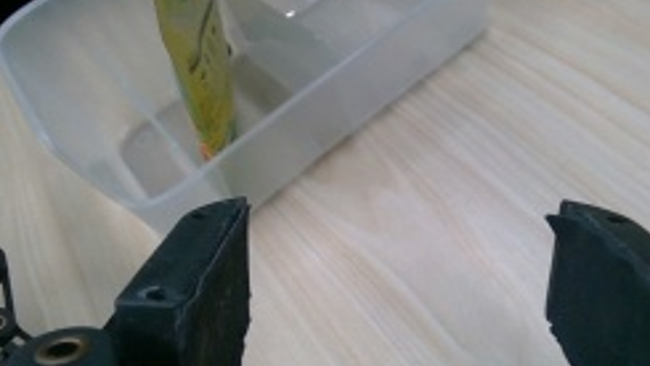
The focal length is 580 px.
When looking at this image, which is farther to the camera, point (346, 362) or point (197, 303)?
point (346, 362)

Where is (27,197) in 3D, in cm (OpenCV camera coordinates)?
(-18.5, 0.9, 36.4)

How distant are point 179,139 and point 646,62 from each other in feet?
0.850

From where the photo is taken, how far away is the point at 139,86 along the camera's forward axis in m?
0.363

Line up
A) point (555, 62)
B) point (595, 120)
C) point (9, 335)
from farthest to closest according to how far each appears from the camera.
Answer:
point (555, 62) → point (595, 120) → point (9, 335)

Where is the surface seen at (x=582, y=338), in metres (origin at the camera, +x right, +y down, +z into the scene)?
(0.042, 0.025, 0.091)

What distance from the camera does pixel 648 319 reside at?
0.244ft

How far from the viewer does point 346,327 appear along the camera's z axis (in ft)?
0.788

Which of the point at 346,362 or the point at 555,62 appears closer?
the point at 346,362

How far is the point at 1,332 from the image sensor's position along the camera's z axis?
0.637ft

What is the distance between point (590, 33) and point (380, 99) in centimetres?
11.8

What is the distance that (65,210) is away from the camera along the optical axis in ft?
1.129

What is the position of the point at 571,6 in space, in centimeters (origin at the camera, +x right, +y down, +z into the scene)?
(13.9, -9.9, 32.1)

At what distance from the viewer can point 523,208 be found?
249mm

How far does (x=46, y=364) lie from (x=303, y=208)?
0.737 feet

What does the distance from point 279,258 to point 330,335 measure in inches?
1.95

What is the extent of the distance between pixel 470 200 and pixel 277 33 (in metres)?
0.191

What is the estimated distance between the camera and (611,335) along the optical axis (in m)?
0.084

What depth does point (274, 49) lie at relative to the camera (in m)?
0.376

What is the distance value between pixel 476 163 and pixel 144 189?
0.188 m

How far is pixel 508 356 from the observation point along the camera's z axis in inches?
8.31

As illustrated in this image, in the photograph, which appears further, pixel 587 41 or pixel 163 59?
pixel 163 59

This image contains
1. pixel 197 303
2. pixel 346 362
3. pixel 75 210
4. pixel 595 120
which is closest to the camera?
pixel 197 303
